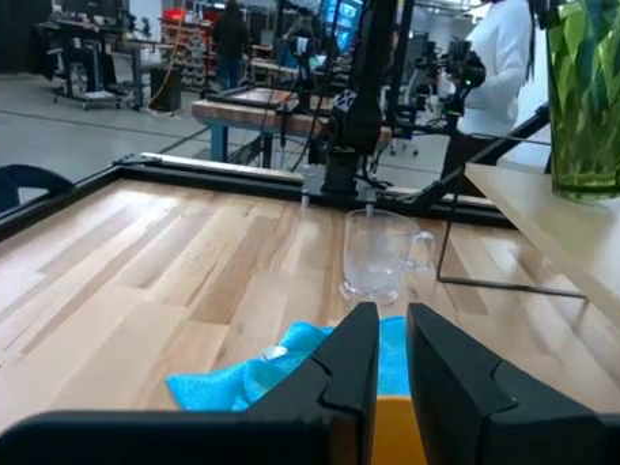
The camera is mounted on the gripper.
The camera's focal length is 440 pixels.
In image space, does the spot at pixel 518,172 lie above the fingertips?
yes

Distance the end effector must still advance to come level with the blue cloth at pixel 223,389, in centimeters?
about 16.7cm

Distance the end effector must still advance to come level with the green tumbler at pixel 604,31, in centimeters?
about 30.3cm

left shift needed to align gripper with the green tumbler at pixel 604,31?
no

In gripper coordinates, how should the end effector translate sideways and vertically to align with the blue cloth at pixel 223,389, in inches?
4.3in to the left and 5.9in down

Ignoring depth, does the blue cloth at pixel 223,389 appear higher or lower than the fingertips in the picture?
lower

